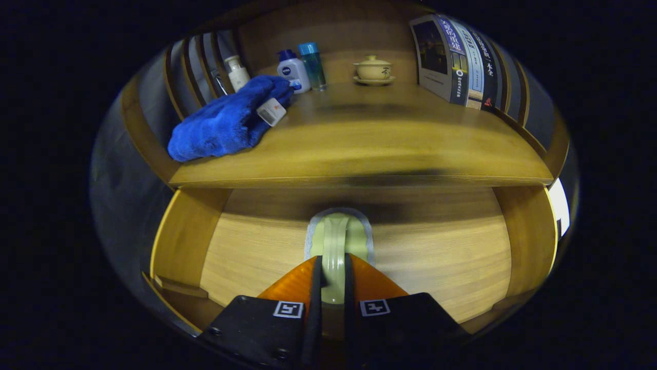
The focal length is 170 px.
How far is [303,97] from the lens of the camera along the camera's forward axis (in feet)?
0.863

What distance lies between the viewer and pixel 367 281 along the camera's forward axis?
89 mm

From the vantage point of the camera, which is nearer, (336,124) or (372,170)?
(372,170)

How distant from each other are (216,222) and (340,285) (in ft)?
0.846

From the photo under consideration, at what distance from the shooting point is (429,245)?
170 mm

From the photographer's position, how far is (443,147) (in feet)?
0.377

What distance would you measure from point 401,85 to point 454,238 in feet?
1.121

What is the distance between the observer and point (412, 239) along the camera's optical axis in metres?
0.180

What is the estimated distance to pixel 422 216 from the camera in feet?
0.647

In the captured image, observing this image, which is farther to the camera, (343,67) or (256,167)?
(343,67)

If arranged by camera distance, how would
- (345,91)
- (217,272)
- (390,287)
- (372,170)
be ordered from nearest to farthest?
(390,287)
(372,170)
(217,272)
(345,91)

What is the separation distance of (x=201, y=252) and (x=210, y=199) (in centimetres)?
11.0

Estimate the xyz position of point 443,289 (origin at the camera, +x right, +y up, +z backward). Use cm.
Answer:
(12.7, -12.9, -13.0)

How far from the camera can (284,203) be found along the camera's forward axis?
0.258 meters

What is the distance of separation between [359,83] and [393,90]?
10.1 cm

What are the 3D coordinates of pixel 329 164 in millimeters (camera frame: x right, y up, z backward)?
(-3, 23, -121)

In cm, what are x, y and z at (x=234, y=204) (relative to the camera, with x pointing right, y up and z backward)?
(-18.0, -2.7, -26.8)

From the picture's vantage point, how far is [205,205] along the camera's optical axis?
223 millimetres

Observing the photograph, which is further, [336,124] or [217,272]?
[217,272]

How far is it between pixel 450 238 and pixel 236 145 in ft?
0.902

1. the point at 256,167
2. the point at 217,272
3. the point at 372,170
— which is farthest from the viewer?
the point at 217,272

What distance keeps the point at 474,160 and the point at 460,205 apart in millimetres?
127

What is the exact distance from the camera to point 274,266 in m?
0.193
